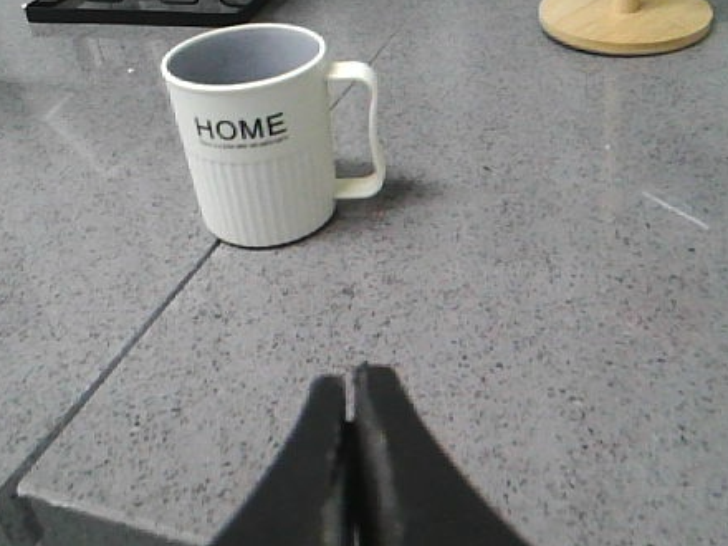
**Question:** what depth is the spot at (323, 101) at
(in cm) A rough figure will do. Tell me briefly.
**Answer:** Looks like 39 centimeters.

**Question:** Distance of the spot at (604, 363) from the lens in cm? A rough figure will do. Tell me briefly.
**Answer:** Around 34 centimeters.

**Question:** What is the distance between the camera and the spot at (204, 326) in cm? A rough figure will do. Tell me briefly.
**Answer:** Somewhere near 38 centimeters.

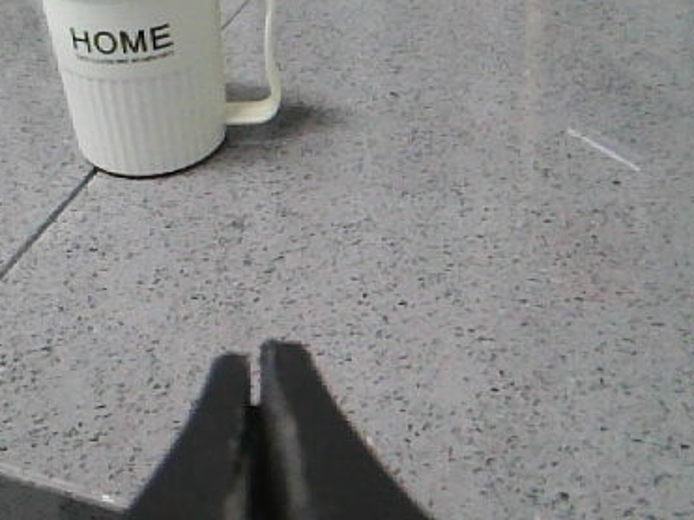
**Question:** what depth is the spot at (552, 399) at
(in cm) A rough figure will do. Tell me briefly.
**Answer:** Looks like 32 centimeters.

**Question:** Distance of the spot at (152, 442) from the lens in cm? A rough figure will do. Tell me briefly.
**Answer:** Around 30 centimeters.

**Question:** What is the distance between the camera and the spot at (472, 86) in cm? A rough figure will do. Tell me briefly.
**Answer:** Somewhere near 48 centimeters.

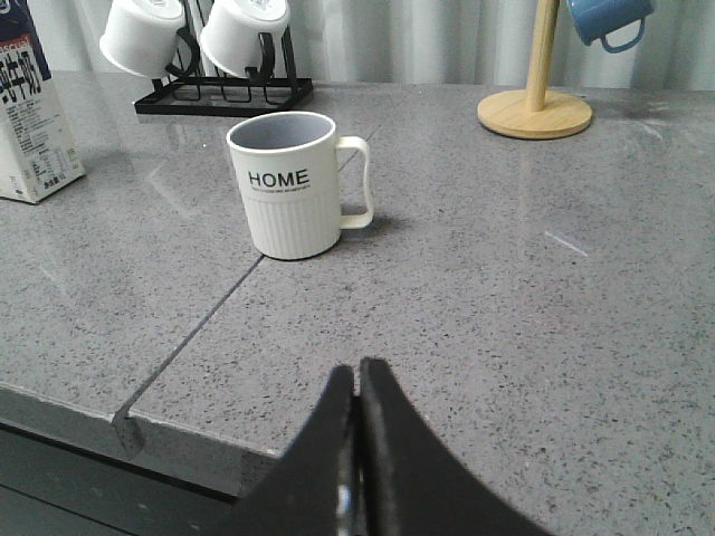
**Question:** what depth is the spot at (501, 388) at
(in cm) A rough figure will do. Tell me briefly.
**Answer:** Looks like 31 centimeters.

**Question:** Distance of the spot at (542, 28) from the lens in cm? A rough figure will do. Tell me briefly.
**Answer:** Around 57 centimeters.

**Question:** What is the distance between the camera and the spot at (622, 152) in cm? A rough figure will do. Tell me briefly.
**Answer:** Somewhere near 55 centimeters.

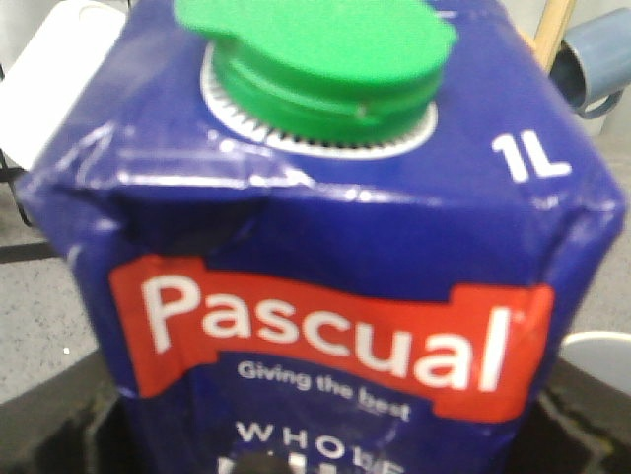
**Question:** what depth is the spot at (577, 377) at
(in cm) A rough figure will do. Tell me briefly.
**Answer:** Looks like 8 centimeters.

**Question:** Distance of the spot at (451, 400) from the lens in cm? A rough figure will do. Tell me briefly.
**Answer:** Around 7 centimeters.

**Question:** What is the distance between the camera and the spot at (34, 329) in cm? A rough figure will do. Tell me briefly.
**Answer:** Somewhere near 28 centimeters.

